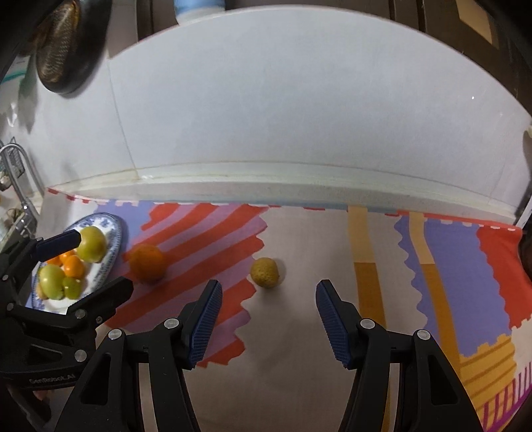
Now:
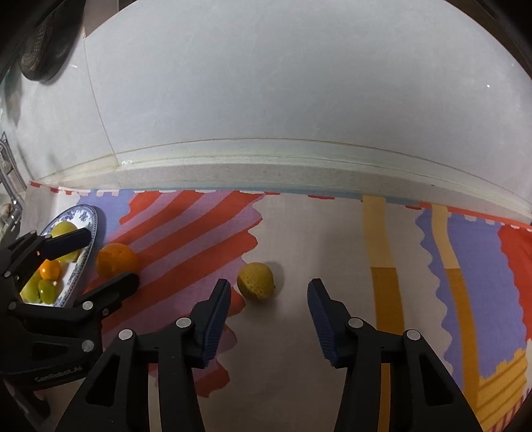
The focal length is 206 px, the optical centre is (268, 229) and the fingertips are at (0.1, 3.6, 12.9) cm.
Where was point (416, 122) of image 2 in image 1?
[393, 145]
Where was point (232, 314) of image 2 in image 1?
[246, 298]
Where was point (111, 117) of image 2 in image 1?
[134, 135]
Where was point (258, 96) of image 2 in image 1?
[264, 127]
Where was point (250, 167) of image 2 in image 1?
[257, 185]
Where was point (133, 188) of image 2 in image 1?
[152, 200]
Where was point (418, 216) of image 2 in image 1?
[397, 222]
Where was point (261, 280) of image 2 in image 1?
[269, 269]
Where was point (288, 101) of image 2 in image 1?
[288, 132]
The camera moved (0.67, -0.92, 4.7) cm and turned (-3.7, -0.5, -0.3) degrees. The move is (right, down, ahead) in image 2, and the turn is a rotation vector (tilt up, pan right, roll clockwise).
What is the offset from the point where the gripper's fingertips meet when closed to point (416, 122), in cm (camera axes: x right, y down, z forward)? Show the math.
In image 1: (393, 145)
Lens distortion: too large to triangulate
Depth by eye: about 13.4 cm
Right of the camera: about 13.6 cm
Down from the camera: about -9.9 cm
From the fingertips = (right, down, depth) - fingertips = (13.6, -9.9, 13.4) - (0.1, 3.6, 12.9) = (13.5, -13.5, 0.5) cm
Would closing now pinch that exact spot? no
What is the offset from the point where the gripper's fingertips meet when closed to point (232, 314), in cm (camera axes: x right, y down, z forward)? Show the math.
In image 1: (246, 298)
Lens distortion: small
Without the rotation = (246, 298) rotated by (3.7, 0.5, 0.3) degrees = (248, 283)
Disparity in y = 283 - 314 = -31 px
Pixels from centre = 283 - 229 = 54 px
Depth = (focal length * move down - pixels from centre * move ahead) / disparity = (206 * (-0.92) - 54 * 4.7) / (-31) = (-189.52 - 253.8) / (-31) = -443.32 / (-31) = 14.3 cm
Right of the camera: about -2.7 cm
Down from the camera: about 6.4 cm
From the fingertips = (right, down, depth) - fingertips = (-2.7, 6.4, 14.3) - (0.1, 3.6, 12.9) = (-2.8, 2.8, 1.4) cm
Would closing now pinch that exact spot? no
